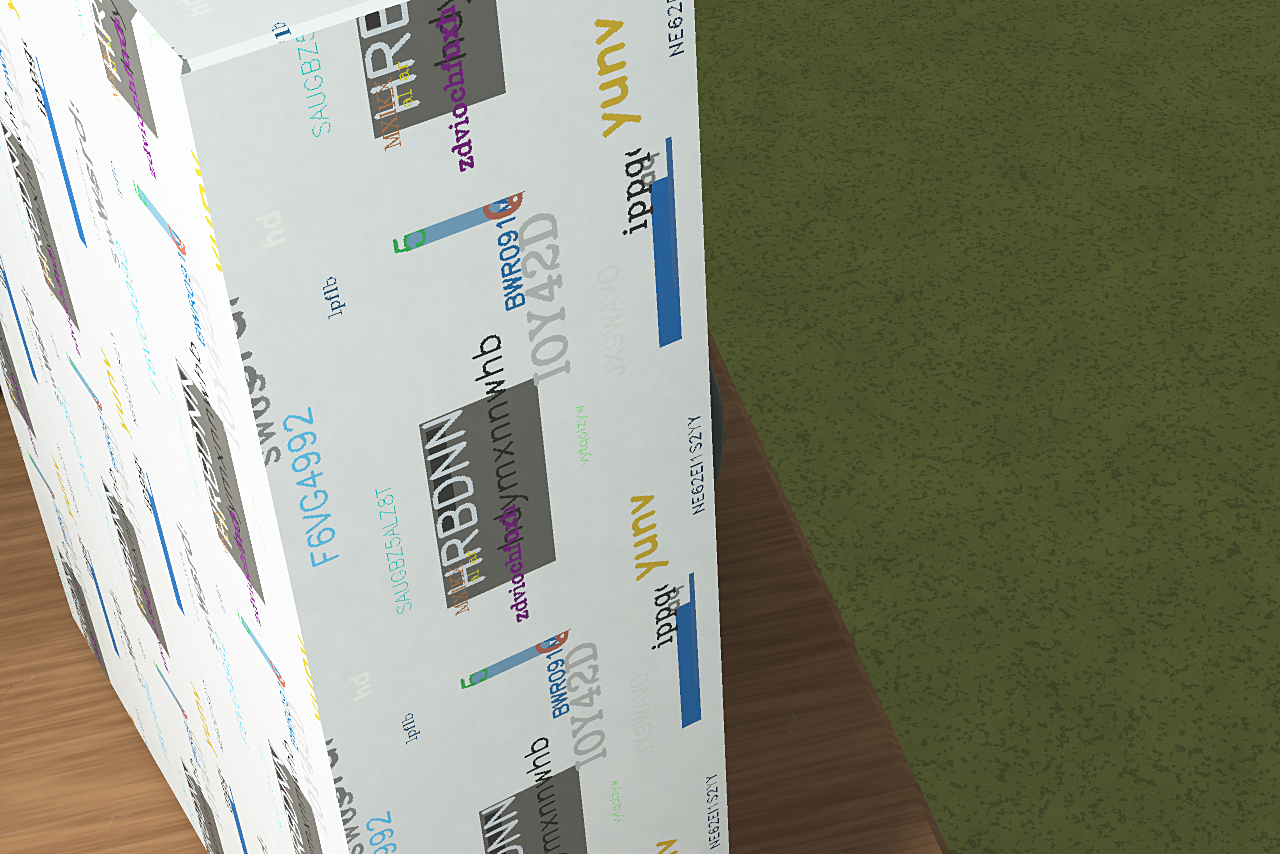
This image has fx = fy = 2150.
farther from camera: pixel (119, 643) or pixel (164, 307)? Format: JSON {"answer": "pixel (119, 643)"}
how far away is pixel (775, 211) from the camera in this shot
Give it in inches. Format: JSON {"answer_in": 84.3}
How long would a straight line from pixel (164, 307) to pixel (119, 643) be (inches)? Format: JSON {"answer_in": 6.2}
